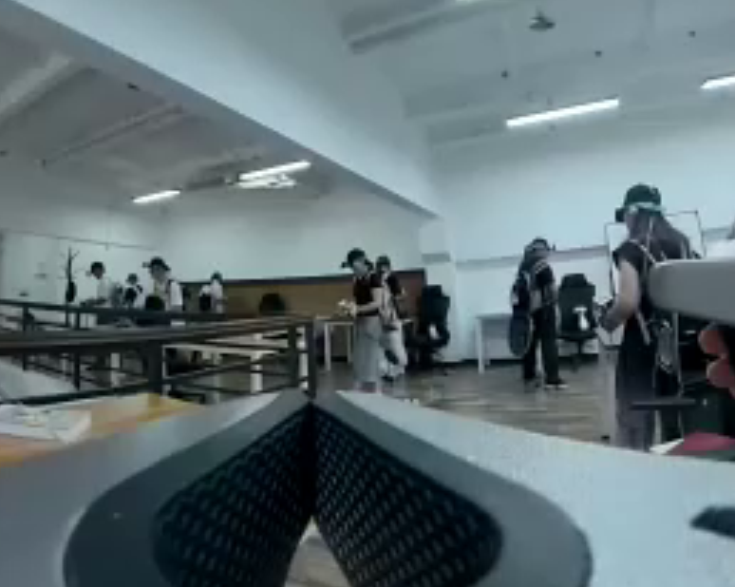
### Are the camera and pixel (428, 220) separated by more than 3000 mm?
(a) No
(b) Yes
(b)

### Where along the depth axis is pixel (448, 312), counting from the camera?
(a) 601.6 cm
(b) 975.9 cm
(a)

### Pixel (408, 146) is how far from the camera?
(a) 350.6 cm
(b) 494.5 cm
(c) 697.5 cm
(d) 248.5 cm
(b)

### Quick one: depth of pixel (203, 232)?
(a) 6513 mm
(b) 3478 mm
(a)

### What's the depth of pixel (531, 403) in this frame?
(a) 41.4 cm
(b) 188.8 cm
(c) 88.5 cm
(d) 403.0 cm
(d)

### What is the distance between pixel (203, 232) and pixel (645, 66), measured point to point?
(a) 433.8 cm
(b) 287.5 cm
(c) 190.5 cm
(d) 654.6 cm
(d)

